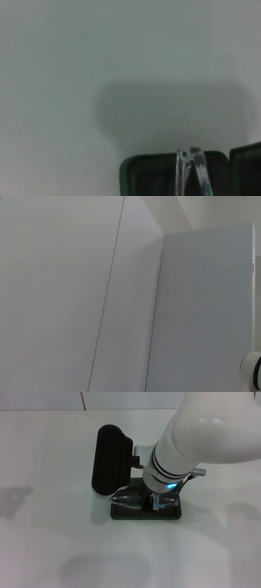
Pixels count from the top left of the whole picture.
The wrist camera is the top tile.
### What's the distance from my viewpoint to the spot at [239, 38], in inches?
12.1

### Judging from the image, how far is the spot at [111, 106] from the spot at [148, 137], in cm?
3.1

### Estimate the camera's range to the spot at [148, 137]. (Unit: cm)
26.6

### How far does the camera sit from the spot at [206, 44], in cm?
29.6

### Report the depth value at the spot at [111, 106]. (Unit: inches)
10.3

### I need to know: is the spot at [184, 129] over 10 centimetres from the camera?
yes

